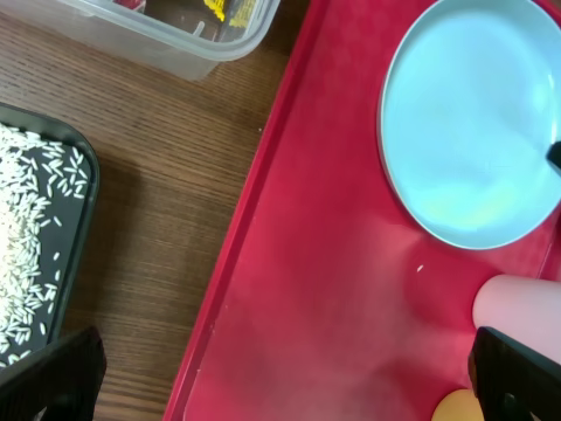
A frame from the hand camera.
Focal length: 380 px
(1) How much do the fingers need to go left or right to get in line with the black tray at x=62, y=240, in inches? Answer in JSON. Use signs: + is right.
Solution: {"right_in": -5.0}
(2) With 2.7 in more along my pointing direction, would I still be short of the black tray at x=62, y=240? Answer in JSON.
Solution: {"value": true}
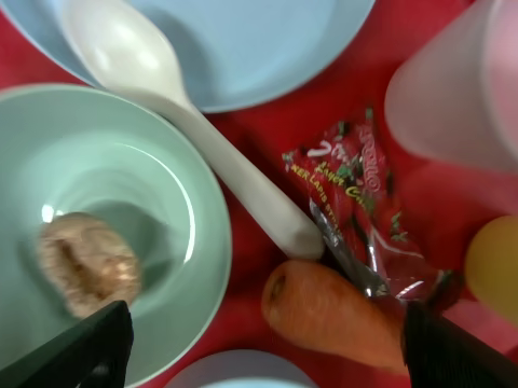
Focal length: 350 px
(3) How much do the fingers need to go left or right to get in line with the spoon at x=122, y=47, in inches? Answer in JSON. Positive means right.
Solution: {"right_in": -2.3}
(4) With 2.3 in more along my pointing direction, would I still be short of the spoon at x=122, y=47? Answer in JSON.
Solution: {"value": true}
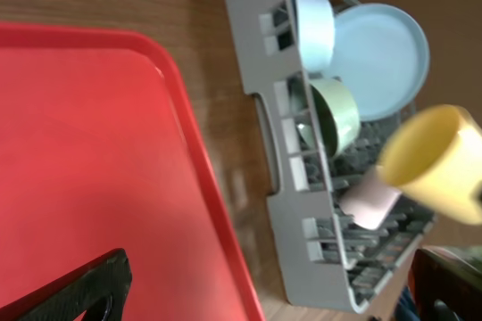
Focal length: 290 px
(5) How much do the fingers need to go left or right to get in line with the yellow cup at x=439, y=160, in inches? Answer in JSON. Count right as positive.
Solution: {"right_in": 4.6}
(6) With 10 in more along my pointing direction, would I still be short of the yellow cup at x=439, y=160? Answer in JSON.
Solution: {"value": false}
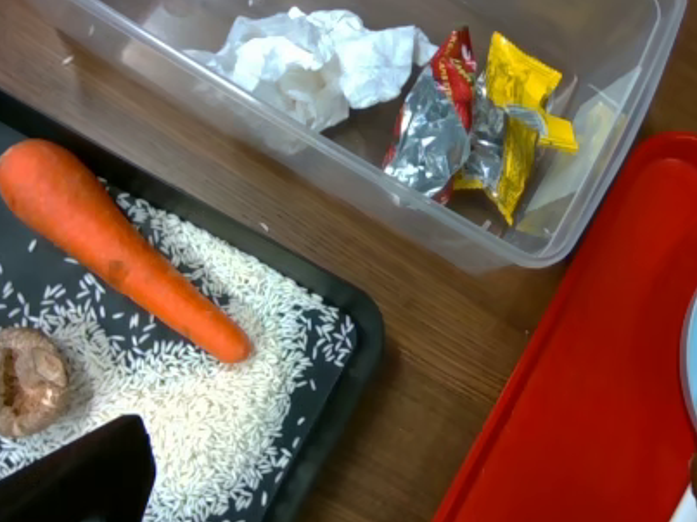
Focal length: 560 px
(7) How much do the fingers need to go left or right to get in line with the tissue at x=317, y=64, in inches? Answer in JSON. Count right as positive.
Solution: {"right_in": -2.2}
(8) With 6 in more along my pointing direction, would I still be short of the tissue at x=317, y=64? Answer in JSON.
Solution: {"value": true}
